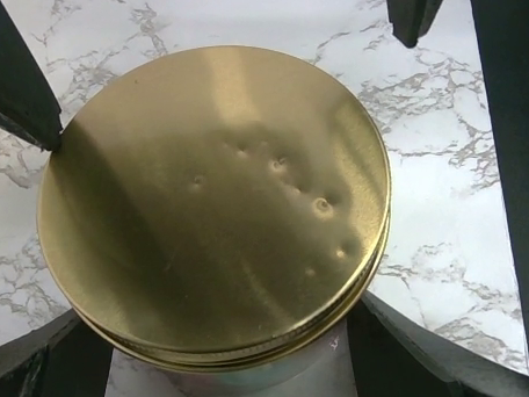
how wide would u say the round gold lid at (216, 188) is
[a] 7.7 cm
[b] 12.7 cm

[a] 7.7 cm

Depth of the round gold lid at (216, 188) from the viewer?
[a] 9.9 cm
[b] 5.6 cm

[a] 9.9 cm

